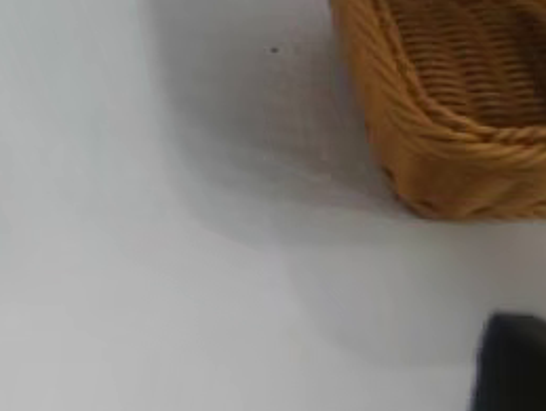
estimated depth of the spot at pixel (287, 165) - 19.1 inches
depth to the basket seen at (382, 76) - 16.7 inches
